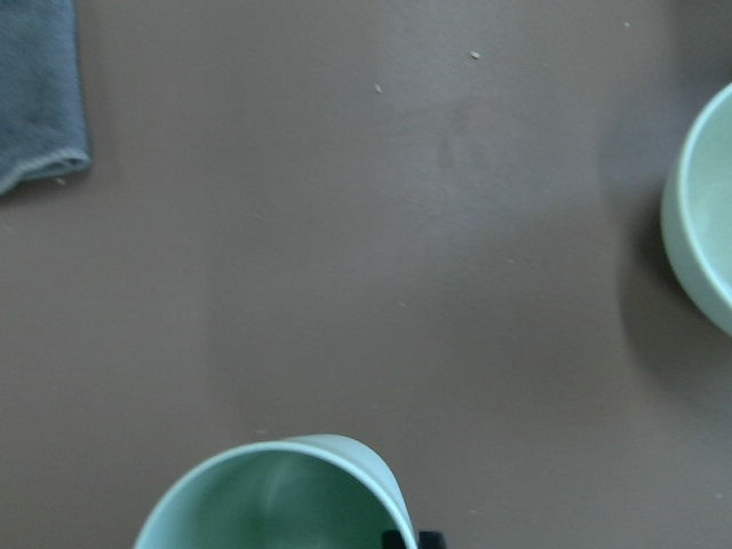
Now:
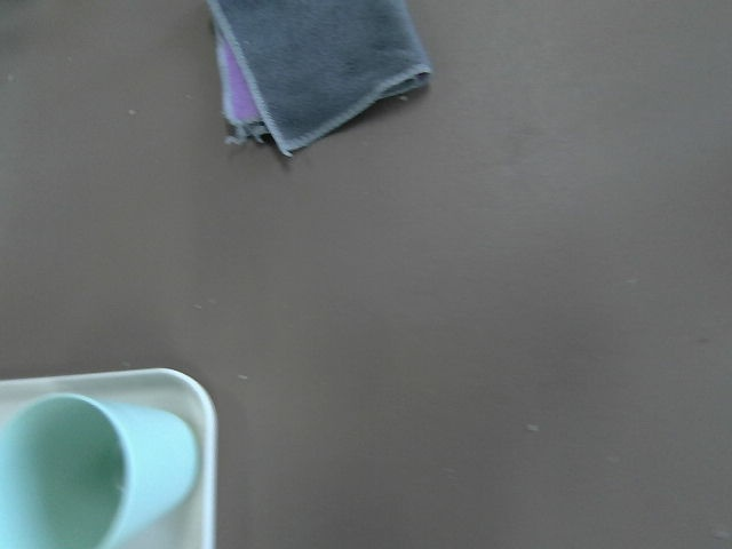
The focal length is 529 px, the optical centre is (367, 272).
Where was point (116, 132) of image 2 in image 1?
out of view
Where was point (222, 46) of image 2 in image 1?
out of view
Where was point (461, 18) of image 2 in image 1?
[140, 95]
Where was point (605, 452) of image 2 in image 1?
out of view
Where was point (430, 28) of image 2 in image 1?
[105, 101]
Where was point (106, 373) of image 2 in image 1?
out of view
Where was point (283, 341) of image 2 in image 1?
out of view
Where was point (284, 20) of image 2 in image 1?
out of view
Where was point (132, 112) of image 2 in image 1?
out of view
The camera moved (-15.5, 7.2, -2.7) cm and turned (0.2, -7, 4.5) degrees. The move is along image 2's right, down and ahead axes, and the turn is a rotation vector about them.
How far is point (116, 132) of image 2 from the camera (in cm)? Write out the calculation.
Match in image 1: out of view, so can't triangulate
Estimated depth ≈ 36.0 cm
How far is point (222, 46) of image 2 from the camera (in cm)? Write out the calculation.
Match in image 1: out of view, so can't triangulate
Estimated depth ≈ 35.0 cm
